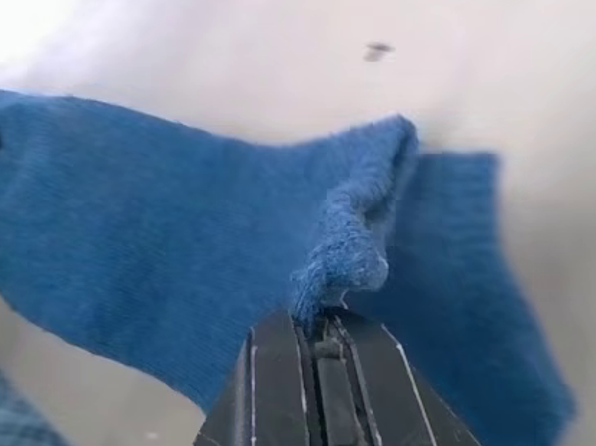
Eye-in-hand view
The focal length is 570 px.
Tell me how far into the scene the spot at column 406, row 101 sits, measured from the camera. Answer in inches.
7.4 in
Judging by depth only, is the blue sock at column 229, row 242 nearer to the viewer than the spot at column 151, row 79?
yes
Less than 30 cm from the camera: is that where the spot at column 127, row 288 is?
yes
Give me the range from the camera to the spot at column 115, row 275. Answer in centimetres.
15.5 cm
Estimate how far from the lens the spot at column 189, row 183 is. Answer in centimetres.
16.9 cm
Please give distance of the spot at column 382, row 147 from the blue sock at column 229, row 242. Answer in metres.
0.048 m
